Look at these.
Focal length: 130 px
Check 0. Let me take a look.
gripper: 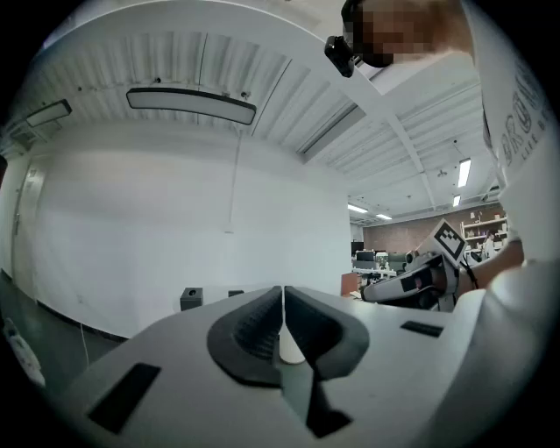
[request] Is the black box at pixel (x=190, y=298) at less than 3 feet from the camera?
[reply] yep
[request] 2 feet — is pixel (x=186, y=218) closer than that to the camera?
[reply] nope
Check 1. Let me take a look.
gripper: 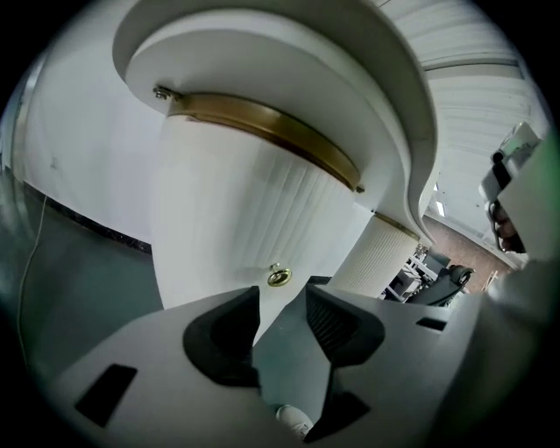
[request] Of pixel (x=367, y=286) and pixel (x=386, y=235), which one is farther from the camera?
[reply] pixel (x=367, y=286)
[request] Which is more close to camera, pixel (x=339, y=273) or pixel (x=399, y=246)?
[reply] pixel (x=399, y=246)
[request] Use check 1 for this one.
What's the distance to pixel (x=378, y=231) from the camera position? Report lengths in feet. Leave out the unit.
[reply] 1.7
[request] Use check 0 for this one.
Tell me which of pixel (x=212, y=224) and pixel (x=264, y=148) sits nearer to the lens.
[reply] pixel (x=212, y=224)
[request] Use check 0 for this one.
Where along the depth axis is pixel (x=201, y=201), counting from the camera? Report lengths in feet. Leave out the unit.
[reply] 3.8
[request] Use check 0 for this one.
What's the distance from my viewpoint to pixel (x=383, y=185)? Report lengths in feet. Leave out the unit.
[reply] 8.3
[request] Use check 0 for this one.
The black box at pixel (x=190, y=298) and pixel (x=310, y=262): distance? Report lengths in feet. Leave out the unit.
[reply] 4.4
